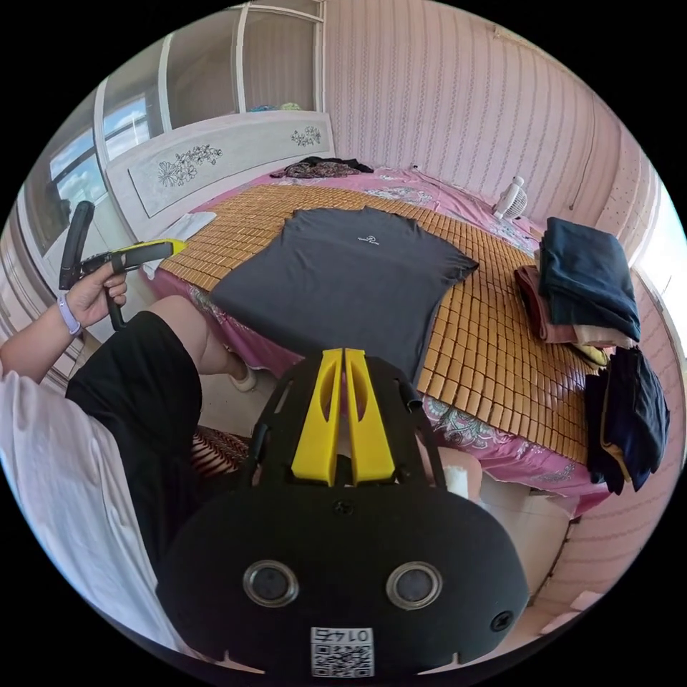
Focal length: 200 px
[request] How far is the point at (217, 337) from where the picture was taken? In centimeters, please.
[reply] 46.6 centimeters.
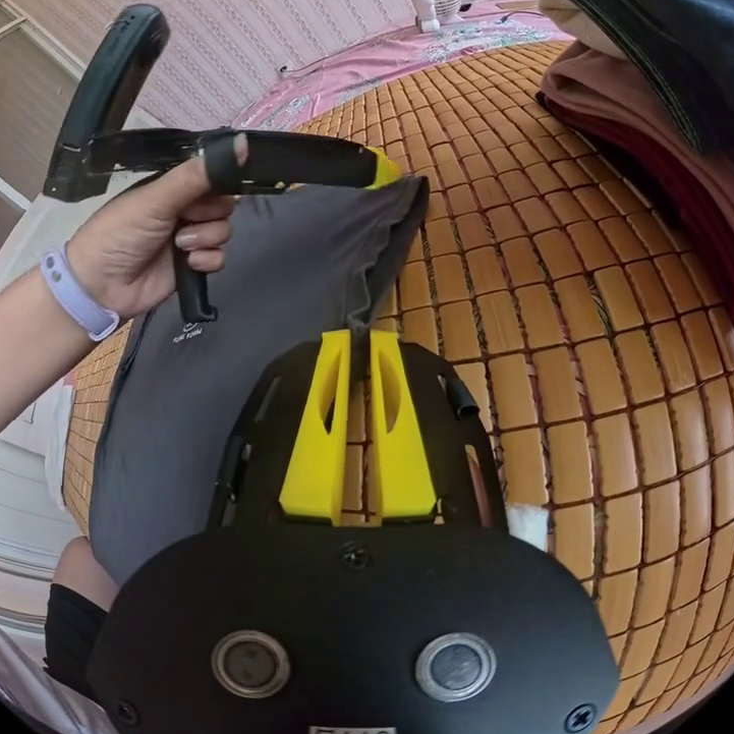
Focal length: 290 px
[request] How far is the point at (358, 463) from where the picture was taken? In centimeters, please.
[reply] 15.3 centimeters.
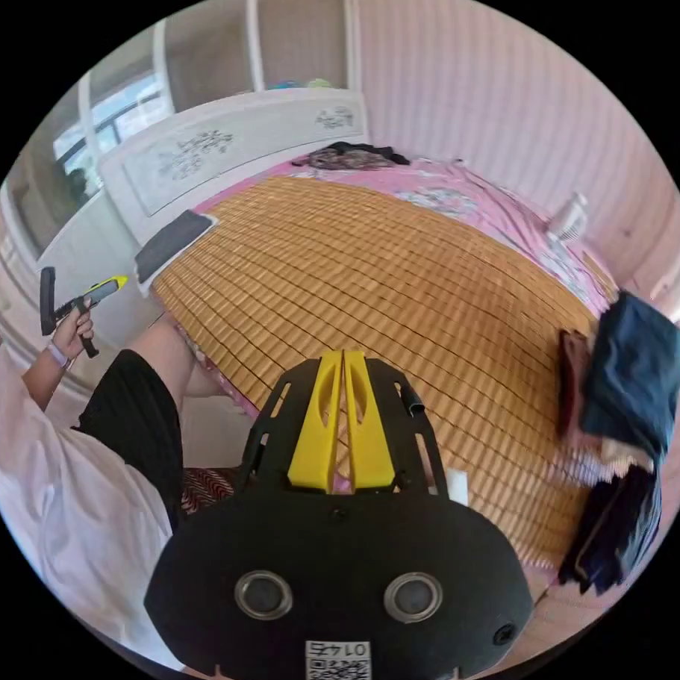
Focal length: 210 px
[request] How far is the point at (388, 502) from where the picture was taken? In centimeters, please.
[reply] 4.4 centimeters.
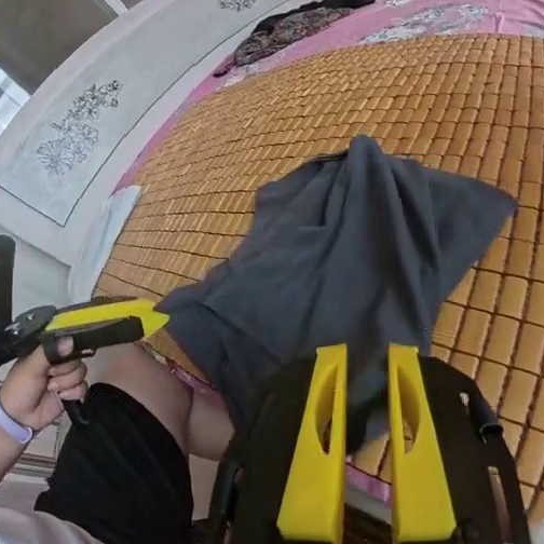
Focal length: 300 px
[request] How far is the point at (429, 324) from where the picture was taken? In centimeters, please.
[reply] 20.5 centimeters.
